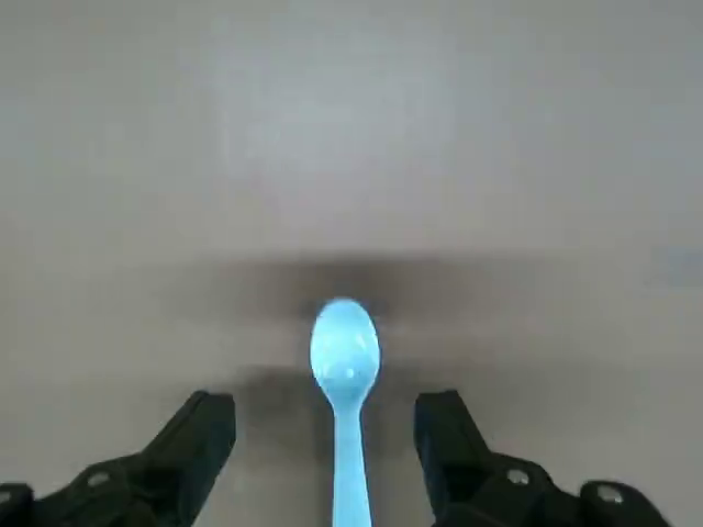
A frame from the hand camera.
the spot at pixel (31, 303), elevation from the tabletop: 0 cm
